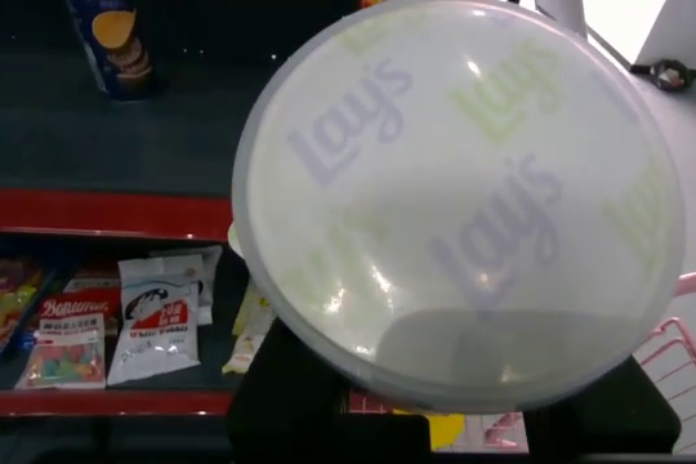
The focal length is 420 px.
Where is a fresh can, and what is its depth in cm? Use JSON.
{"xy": [105, 34], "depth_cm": 43.9}
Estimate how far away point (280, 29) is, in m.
0.547
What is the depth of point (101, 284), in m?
0.731
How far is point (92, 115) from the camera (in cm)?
45.8
